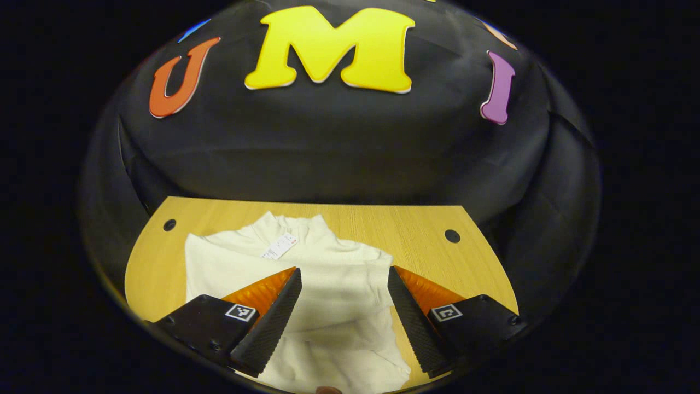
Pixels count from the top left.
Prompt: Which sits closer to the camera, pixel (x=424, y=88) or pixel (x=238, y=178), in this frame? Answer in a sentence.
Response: Between pixel (x=424, y=88) and pixel (x=238, y=178), the one that comes first in depth is pixel (x=424, y=88).

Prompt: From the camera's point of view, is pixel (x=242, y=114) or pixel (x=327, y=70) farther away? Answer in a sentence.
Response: Between pixel (x=327, y=70) and pixel (x=242, y=114), the more distant from the lens is pixel (x=242, y=114).

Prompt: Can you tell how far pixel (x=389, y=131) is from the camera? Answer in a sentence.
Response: The range from the camera to pixel (x=389, y=131) is 12.0 inches.

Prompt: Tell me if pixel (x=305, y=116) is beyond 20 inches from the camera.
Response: No.

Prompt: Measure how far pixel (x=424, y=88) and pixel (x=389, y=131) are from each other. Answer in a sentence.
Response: A straight line from pixel (x=424, y=88) to pixel (x=389, y=131) would be 5.0 inches long.

